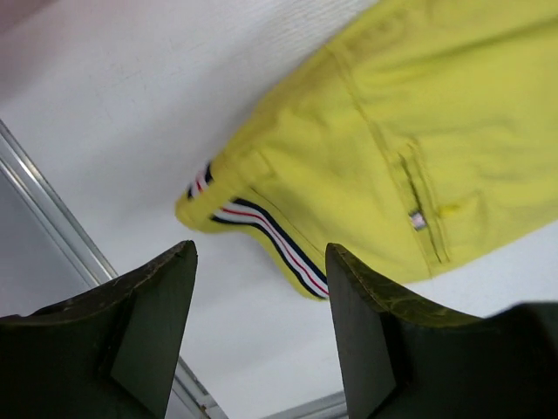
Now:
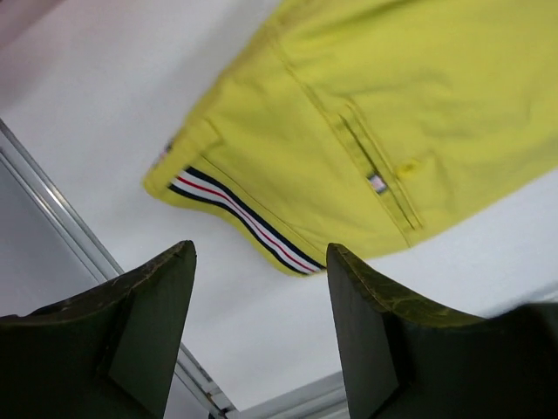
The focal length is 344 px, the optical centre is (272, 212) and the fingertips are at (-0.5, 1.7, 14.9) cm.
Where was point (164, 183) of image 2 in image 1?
[204, 215]
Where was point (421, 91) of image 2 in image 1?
[486, 135]
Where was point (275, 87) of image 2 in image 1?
[339, 122]
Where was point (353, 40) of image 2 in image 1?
[430, 79]
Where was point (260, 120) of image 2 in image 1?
[315, 153]
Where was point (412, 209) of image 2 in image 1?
[444, 245]
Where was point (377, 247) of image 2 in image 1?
[401, 277]
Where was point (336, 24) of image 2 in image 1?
[415, 60]
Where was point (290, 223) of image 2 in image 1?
[322, 250]
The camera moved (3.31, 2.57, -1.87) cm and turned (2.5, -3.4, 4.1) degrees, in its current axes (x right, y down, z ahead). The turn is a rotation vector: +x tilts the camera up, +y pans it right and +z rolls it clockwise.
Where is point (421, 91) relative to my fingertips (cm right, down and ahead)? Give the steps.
In image 1: (486, 135)
Lens distortion: small
Without the rotation = (486, 135) rotated by (-2.5, 3.4, -4.1) degrees = (507, 132)
Parallax in x = 507 - 421 = 86 px
Pixels from centre = 507 - 272 = 235 px
Depth = (focal length * move right - pixels from centre * move ahead) / parallax = (344 * 3.31 - 235 * (-1.87)) / 86 = (1138.64 - (-439.45)) / 86 = 1578.09 / 86 = 18.3 cm
Right of the camera ≈ 8.1 cm
Down from the camera ≈ -6.6 cm
Offset = (right, down, depth) - fingertips = (8.1, -6.6, 18.3) - (-0.5, 1.7, 14.9) = (8.6, -8.3, 3.4) cm
Between the fingers? no
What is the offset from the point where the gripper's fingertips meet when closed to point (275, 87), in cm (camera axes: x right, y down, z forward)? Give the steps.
In image 1: (339, 122)
Lens distortion: small
Without the rotation = (339, 122) rotated by (-2.5, 3.4, -4.1) degrees = (353, 132)
Parallax in x = 353 - 275 = 78 px
Pixels from centre = 353 - 272 = 81 px
Depth = (focal length * move right - pixels from centre * move ahead) / parallax = (344 * 3.31 - 81 * (-1.87)) / 78 = (1138.64 - (-151.47)) / 78 = 1290.11 / 78 = 16.5 cm
Right of the camera = (x - centre x) * depth / focal length = (275 - 272) * 16.5 / 344 = 0.1 cm
Down from the camera = (y - centre y) * depth / focal length = (87 - 212) * 16.5 / 344 = -6.0 cm
Offset = (right, down, depth) - fingertips = (0.1, -6.0, 16.5) - (-0.5, 1.7, 14.9) = (0.6, -7.7, 1.6) cm
Between the fingers? no
